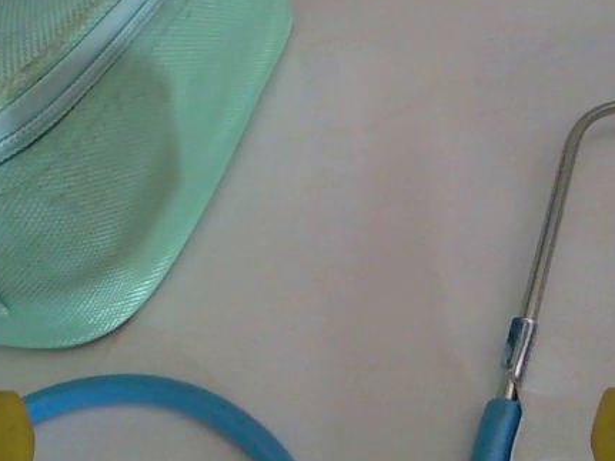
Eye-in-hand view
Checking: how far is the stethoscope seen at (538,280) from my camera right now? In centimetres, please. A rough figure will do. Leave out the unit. 17
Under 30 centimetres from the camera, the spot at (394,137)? Yes.
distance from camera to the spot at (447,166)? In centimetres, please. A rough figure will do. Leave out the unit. 21
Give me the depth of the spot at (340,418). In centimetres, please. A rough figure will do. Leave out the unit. 16
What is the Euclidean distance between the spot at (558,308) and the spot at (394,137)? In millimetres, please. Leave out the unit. 94
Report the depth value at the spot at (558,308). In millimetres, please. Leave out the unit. 169
